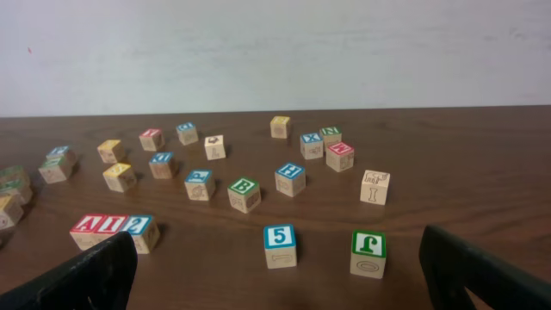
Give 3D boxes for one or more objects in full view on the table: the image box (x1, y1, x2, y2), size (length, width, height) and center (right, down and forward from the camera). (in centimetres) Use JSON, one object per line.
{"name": "wooden alphabet block", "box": [350, 230, 387, 279], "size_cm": [3.0, 3.0, 3.1], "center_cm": [8.8, 9.7, 26.9]}
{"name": "wooden alphabet block", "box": [263, 224, 297, 269], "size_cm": [3.0, 3.0, 3.1], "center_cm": [0.6, 9.5, 28.6]}

